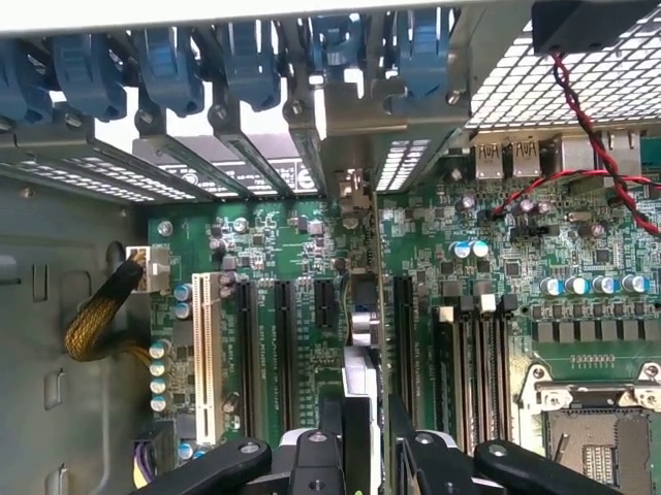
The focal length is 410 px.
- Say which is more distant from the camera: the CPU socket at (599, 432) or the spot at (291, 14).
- The CPU socket at (599, 432)
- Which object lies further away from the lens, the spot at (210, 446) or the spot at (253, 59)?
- The spot at (210, 446)
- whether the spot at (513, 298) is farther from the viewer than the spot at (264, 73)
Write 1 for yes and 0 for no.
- 1
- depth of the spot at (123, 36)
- Roughly 9.7 centimetres
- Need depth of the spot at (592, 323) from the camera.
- Roughly 20.2 centimetres
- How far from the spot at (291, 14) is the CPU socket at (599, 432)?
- Roughly 23.8 centimetres
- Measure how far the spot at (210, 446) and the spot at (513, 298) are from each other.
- Roughly 17.3 centimetres
